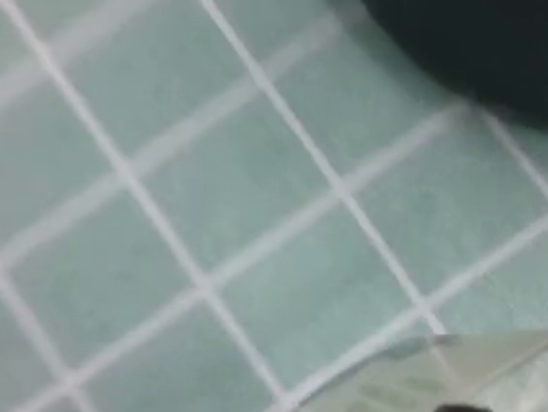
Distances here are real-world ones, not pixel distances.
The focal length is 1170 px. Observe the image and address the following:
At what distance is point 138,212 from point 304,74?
6.2 centimetres

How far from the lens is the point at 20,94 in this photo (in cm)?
34.6

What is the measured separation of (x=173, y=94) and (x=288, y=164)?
0.129ft

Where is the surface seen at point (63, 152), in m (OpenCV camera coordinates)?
(-0.062, -0.016, 0.343)

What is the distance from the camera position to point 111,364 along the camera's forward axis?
33.5cm

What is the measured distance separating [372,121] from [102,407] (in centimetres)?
11.3

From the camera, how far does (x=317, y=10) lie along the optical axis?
1.128ft

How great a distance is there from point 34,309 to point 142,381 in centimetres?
3.8

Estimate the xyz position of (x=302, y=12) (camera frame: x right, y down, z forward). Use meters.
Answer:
(0.008, -0.056, 0.344)

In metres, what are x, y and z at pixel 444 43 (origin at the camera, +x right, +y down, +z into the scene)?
(0.047, -0.045, 0.326)

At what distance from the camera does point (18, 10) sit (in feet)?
1.143

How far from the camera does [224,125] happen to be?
0.342 metres

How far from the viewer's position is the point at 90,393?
0.334 m

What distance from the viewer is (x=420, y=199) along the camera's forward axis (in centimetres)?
33.6

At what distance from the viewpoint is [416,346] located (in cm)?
32.1

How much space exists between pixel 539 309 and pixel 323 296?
0.061 m

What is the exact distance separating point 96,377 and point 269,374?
0.050m

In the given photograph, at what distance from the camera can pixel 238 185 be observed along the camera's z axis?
1.113 feet
